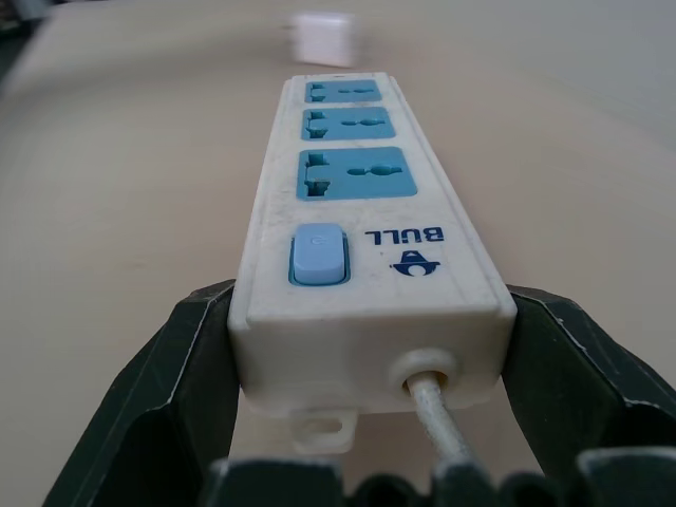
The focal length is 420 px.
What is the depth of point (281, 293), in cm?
8.2
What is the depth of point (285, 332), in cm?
7.8
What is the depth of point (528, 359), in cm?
7.7
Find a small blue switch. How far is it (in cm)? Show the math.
Pixel: (318, 256)
Endpoints: (292, 254), (344, 254)
Size in the image = 344 − 292 = 52 px
Real size ≈ 1.1 cm
Depth = focal length × real size / size in the image = 420 × 1.1 / 52 = 8.9 cm
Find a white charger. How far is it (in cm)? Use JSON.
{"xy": [372, 296], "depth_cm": 8.1}
